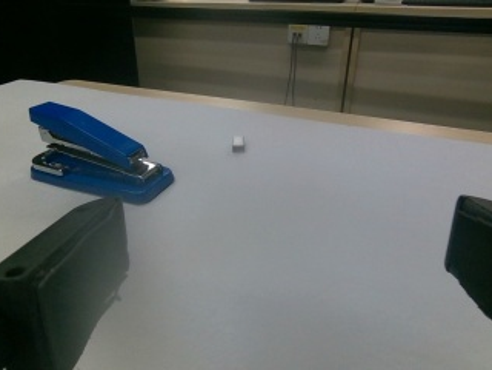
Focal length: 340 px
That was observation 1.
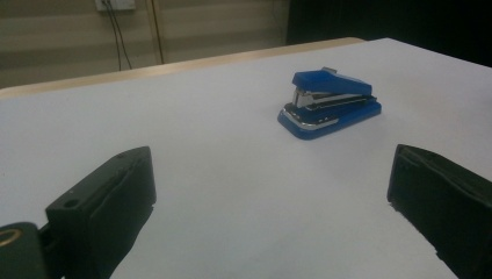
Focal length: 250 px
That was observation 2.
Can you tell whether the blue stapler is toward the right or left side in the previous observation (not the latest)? left
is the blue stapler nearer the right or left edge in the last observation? right
